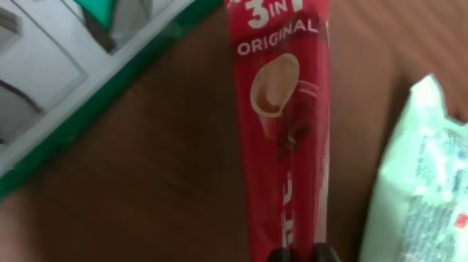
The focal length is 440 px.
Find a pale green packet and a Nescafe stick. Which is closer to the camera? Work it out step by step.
Pale green packet: at (445, 223), depth: about 15.6 cm
Nescafe stick: at (285, 88), depth: about 10.5 cm
Comparison: 10.5 < 15.6
Closer: Nescafe stick
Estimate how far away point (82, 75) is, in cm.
11.6
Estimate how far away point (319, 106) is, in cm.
10.2
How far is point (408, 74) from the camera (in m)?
0.196
